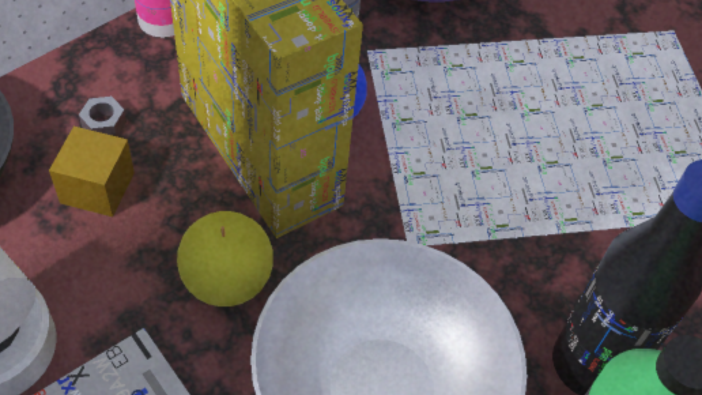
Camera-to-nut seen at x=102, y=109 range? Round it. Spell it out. seventy-nine centimetres
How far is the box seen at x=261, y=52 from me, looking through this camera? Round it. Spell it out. fifty-eight centimetres
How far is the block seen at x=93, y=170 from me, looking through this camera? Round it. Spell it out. seventy-one centimetres
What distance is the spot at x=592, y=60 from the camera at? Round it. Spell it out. eighty-seven centimetres
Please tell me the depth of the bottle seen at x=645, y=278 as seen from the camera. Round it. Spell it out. fifty-six centimetres
